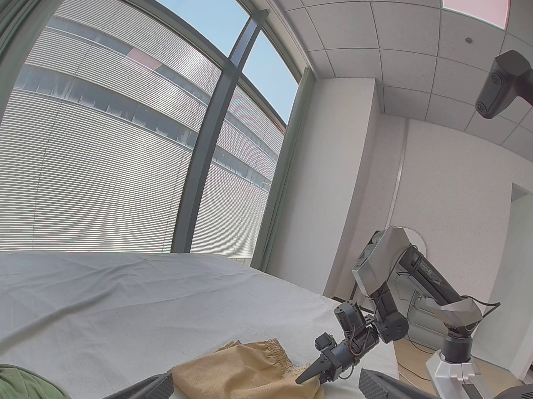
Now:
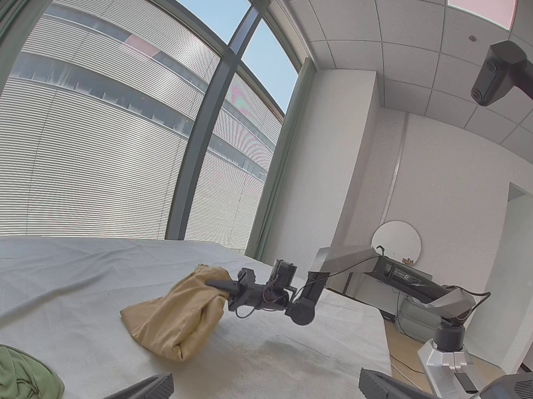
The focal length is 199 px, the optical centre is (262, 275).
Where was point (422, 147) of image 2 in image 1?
[424, 152]
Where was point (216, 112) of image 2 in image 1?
[219, 124]
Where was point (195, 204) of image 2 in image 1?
[200, 215]
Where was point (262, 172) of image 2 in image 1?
[266, 182]
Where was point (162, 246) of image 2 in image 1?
[169, 260]
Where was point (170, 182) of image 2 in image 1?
[175, 194]
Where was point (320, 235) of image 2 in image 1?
[325, 243]
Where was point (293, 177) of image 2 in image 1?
[296, 187]
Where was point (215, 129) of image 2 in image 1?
[219, 140]
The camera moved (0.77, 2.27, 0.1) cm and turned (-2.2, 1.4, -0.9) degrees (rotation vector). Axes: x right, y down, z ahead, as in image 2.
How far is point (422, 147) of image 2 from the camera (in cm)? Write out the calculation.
Match in image 1: (424, 152)
Lens distortion: too large to triangulate
Estimated depth ≈ 197.9 cm
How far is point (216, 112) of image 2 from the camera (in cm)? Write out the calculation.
Match in image 1: (219, 124)
Lens distortion: too large to triangulate
Estimated depth ≈ 124.8 cm
